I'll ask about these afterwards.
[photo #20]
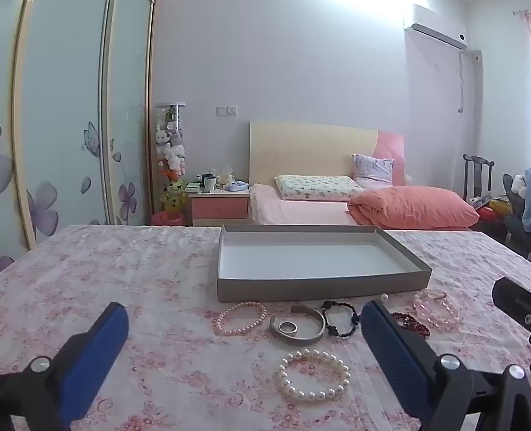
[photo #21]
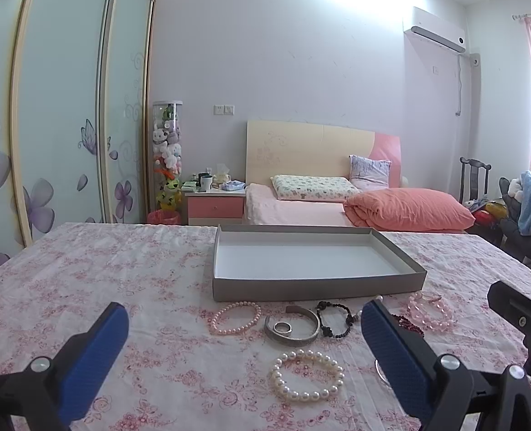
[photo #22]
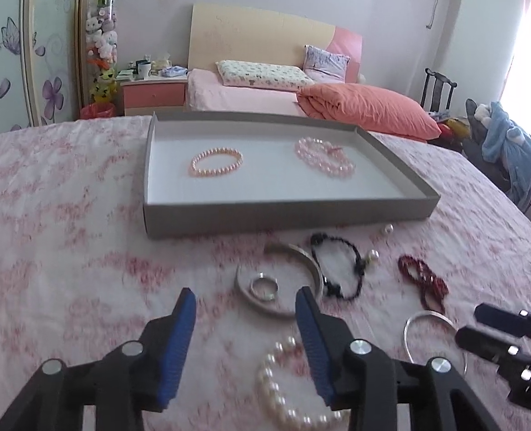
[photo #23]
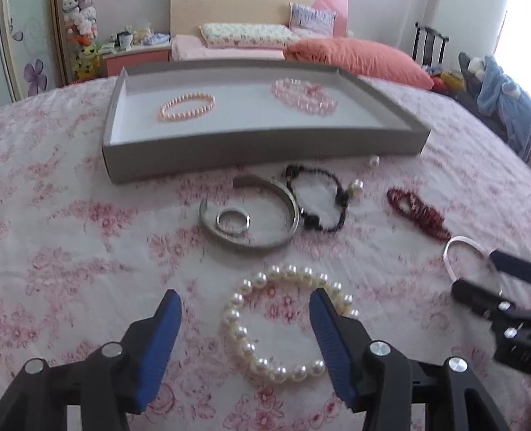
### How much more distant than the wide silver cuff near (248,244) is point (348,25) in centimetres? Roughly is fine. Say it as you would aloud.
one hundred ninety-five centimetres

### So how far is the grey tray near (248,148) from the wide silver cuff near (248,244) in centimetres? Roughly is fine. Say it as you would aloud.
eight centimetres

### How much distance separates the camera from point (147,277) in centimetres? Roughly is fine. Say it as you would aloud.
fourteen centimetres

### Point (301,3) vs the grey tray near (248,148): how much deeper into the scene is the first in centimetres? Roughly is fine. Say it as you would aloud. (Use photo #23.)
one hundred fifty-nine centimetres

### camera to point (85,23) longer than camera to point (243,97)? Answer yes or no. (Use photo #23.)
yes

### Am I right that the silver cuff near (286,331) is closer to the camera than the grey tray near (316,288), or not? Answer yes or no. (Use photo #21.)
yes

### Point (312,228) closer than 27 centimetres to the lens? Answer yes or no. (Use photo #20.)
no

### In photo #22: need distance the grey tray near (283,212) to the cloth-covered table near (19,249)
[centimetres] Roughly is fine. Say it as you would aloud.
twenty-three centimetres

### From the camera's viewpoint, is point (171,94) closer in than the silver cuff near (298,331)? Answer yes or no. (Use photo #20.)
no

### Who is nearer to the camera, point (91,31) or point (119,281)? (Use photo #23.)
point (119,281)

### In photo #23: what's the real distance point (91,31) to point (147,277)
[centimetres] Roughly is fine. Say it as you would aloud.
two hundred thirteen centimetres

